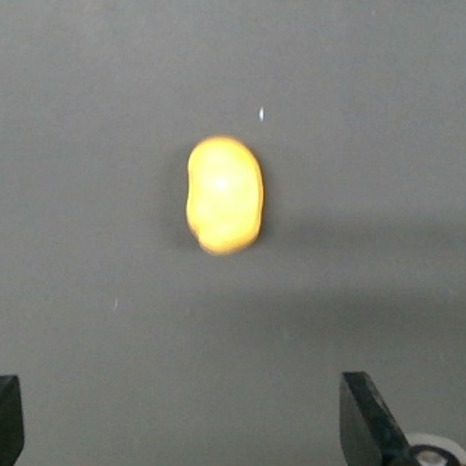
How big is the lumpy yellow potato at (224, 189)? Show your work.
Physical span ≈ 9.7 cm
Endpoints: (224, 137), (224, 254)
Span in pixels = 254 - 137 = 117 px
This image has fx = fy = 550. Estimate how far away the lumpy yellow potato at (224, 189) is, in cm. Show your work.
Distance = focal length · physical span / span in pixels = 550 · 9.7 / 117 = 45.6 cm
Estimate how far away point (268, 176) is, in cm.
48.3
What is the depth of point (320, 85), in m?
0.467
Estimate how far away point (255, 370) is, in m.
0.517
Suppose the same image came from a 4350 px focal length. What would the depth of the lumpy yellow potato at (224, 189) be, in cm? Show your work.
Distance = focal length · physical span / span in pixels = 4350 · 9.7 / 117 = 360.6 cm
